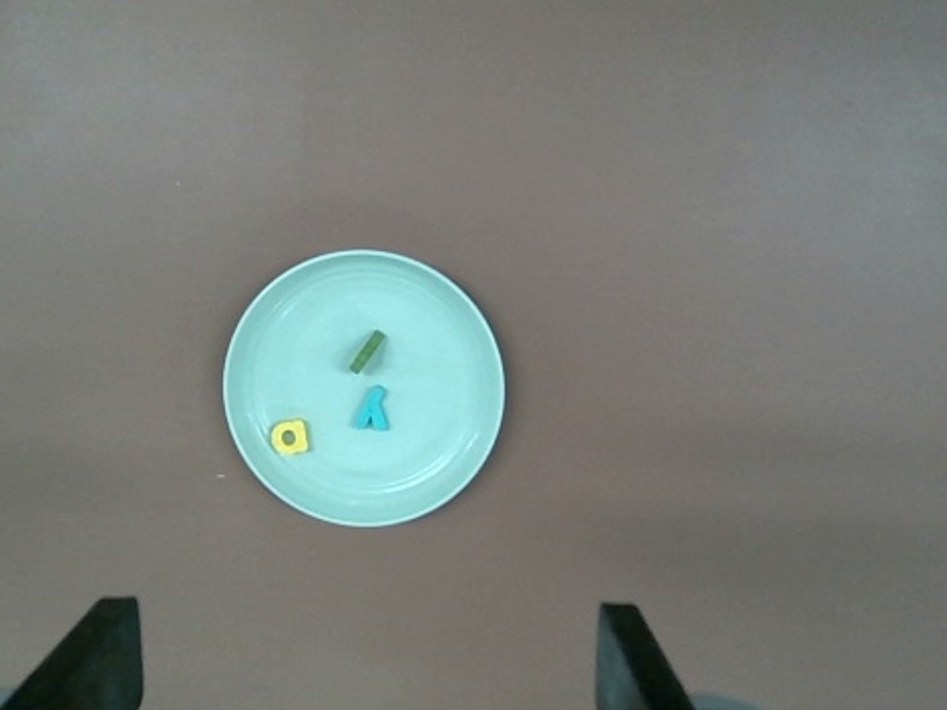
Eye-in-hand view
How long is a straight line from the fingertips to the green plate at (433, 443) in mm? Roughly is fine. Digits only.
409
